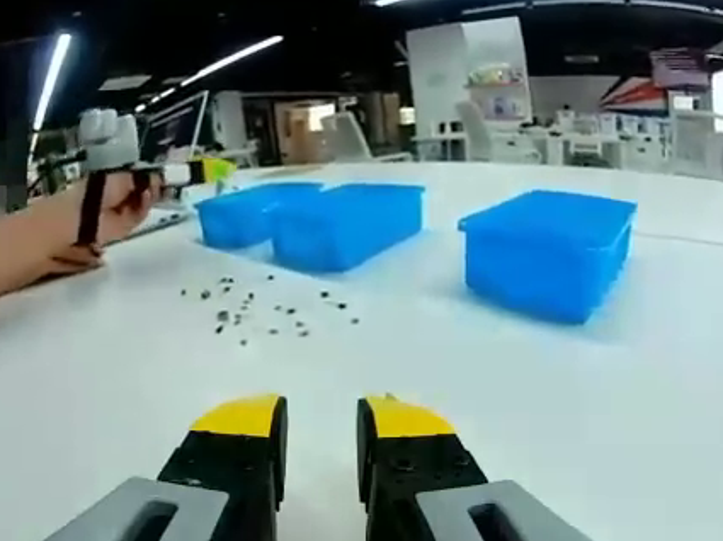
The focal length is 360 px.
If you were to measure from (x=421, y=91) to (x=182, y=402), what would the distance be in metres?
5.233

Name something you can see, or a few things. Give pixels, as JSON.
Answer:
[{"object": "white table", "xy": [720, 397]}]

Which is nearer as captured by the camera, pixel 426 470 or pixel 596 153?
pixel 426 470

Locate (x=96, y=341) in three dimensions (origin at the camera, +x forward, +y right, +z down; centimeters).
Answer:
(23.0, -21.2, 6.5)

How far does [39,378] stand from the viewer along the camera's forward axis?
17.5 centimetres

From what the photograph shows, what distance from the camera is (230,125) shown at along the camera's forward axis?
4.253 meters

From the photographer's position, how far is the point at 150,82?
3860 millimetres

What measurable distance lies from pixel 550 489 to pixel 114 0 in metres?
4.164

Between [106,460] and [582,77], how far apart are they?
5751 millimetres

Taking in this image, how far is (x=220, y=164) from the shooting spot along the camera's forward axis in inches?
16.31

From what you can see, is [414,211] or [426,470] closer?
[426,470]

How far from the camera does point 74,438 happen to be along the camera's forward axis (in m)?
0.134

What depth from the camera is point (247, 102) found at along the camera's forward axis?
4219 millimetres

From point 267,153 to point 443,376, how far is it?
4732mm

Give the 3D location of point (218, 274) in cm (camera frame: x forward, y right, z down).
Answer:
(35.7, -15.0, 0.7)

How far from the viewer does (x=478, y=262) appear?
0.266 meters

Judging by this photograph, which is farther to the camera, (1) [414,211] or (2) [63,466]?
(1) [414,211]

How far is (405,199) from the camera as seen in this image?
1.330 ft
